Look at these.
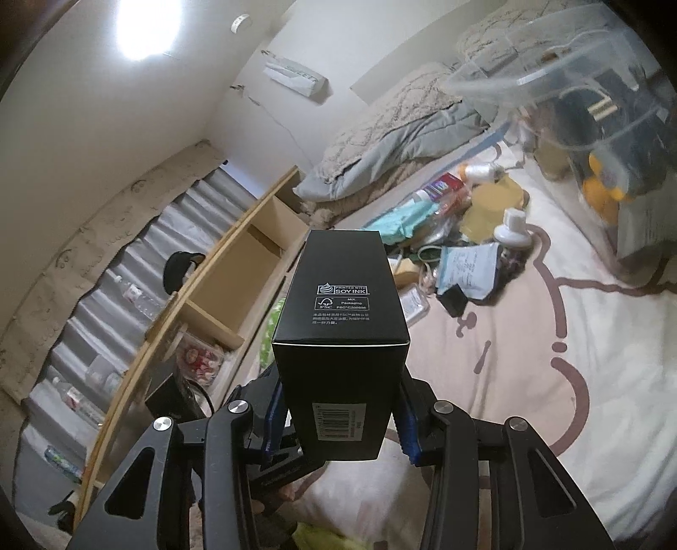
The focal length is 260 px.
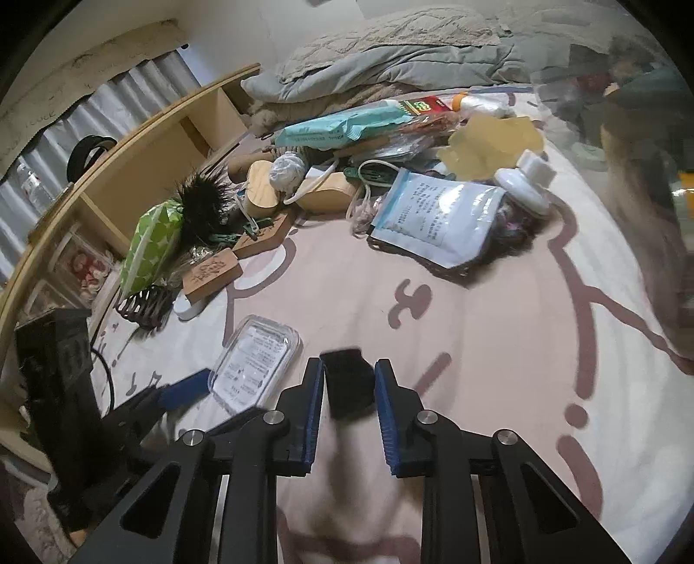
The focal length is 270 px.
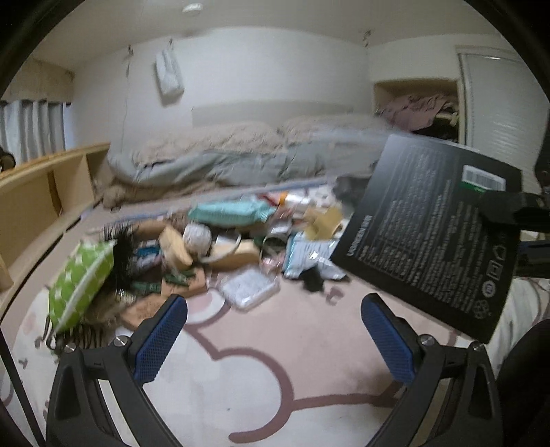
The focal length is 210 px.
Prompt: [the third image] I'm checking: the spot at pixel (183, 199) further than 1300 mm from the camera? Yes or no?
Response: No.

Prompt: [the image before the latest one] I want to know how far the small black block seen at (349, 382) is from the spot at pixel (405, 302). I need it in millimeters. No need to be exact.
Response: It comes to 66 mm.

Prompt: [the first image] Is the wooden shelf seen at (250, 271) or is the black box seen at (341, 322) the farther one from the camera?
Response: the wooden shelf

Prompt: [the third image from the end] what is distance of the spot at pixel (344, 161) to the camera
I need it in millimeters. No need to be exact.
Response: Roughly 894 mm from the viewpoint.

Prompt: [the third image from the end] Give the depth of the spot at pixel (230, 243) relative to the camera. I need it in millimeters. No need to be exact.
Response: The depth is 950 mm.

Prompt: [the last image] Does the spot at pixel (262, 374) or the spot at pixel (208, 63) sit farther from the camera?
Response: The spot at pixel (208, 63), by depth.

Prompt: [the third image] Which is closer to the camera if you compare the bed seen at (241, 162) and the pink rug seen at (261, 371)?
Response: the pink rug

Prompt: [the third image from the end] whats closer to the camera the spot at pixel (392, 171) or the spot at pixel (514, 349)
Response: It's the spot at pixel (514, 349).

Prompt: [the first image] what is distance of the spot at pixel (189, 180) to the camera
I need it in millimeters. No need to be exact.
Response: About 1186 mm from the camera.

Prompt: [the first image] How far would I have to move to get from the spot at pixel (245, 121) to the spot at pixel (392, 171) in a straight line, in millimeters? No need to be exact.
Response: Roughly 1006 mm in a straight line.

